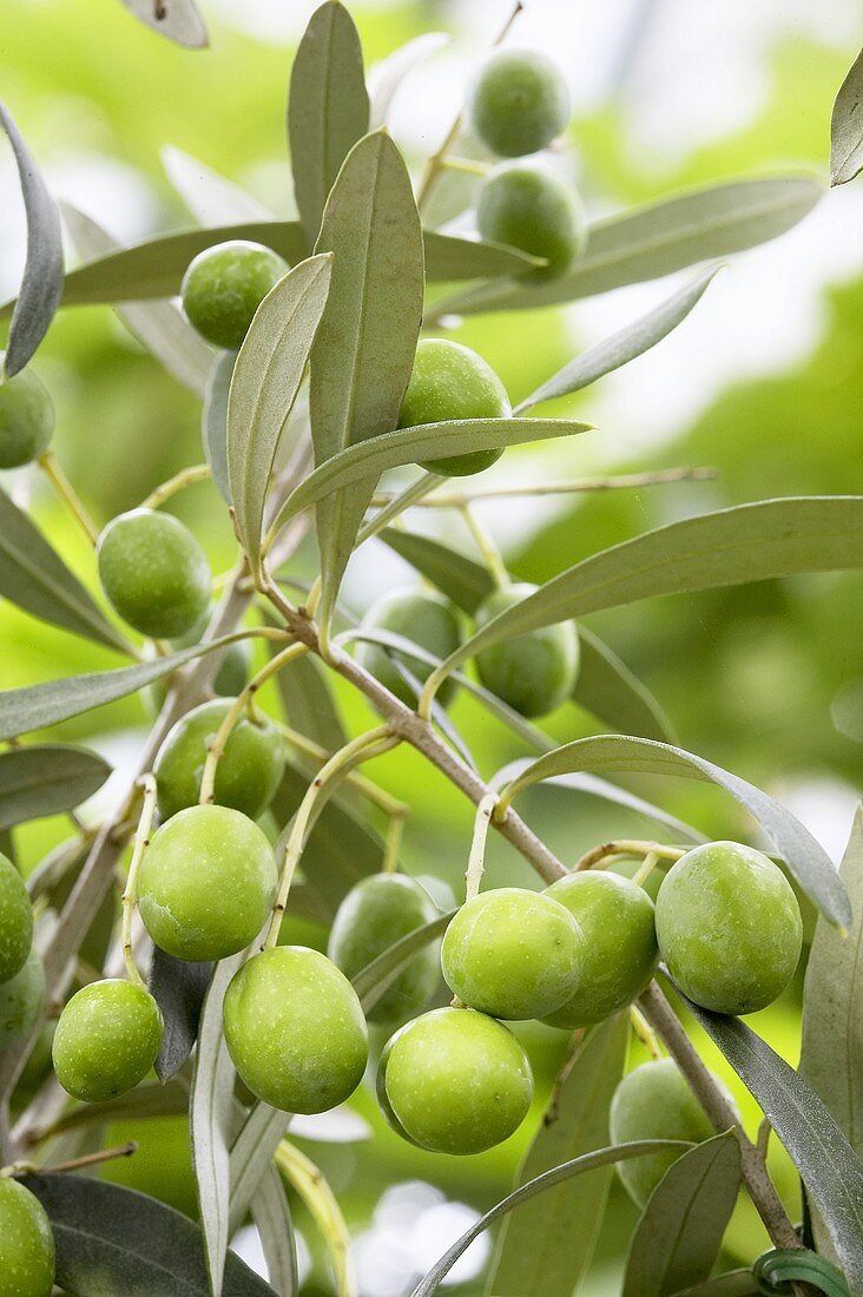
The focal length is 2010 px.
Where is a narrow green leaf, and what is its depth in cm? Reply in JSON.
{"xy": [704, 770], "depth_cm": 24.3}
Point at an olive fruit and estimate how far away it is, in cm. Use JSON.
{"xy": [296, 1029], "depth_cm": 24.4}
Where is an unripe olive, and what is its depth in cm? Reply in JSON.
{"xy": [729, 928], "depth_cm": 24.7}
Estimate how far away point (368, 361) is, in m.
0.265
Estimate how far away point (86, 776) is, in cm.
32.5
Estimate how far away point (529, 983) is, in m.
0.239
